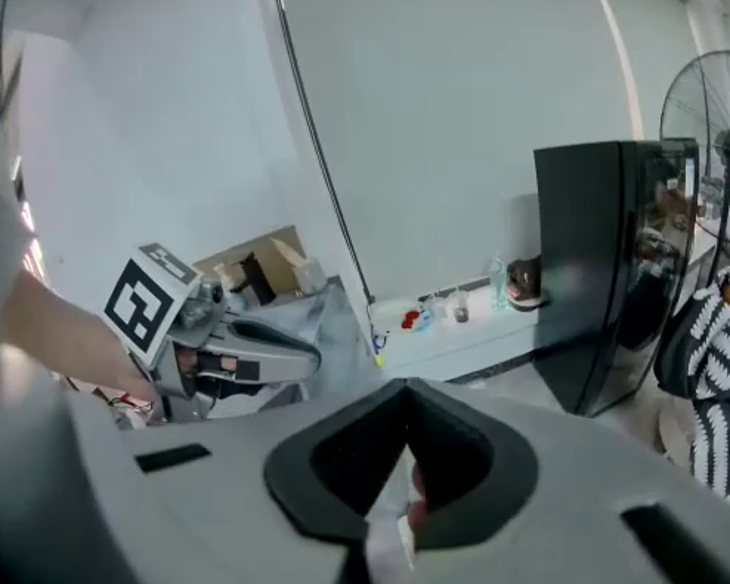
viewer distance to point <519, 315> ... 86.7 centimetres
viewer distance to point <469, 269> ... 99.5 centimetres
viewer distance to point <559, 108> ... 58.2 centimetres
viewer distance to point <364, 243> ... 97.5 centimetres
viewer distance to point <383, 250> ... 98.4 centimetres
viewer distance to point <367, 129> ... 75.1 centimetres
